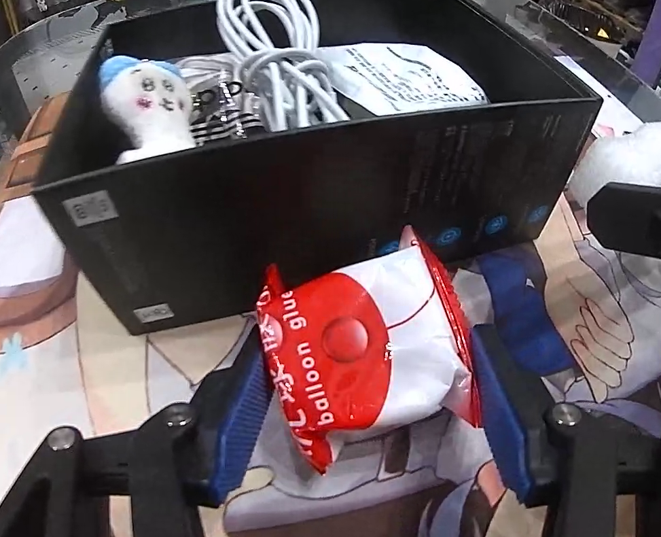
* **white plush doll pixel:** x=146, y=100
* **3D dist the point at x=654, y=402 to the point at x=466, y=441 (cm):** 8.1
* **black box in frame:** YES.
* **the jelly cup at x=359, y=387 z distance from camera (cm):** Not visible.
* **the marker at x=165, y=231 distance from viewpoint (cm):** Not in view.
